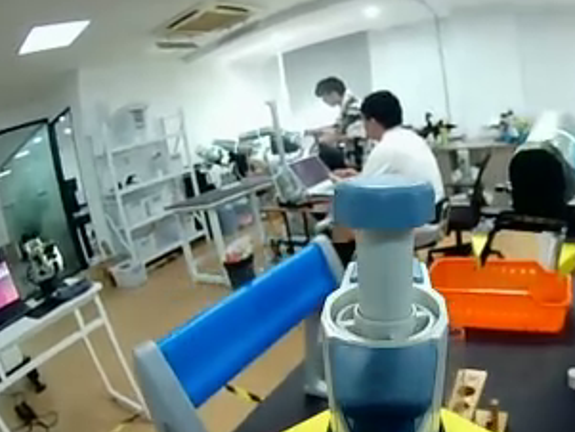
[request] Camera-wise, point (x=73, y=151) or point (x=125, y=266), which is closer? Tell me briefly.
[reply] Pretty sure it's point (x=125, y=266).
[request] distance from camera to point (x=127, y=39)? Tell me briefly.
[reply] Around 13.1 feet.
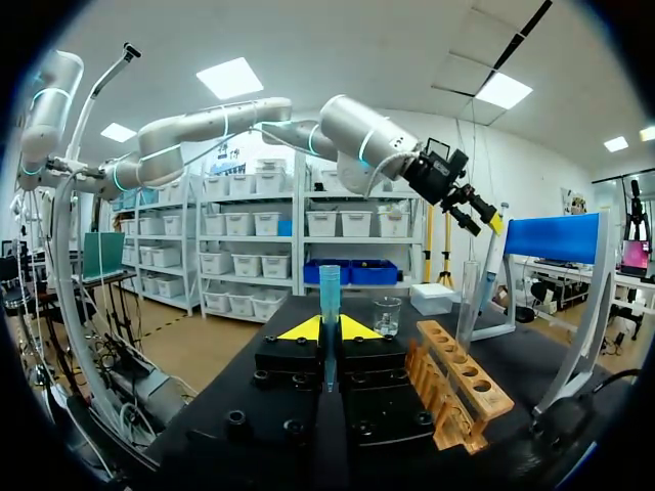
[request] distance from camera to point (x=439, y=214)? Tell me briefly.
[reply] Around 7.7 feet.
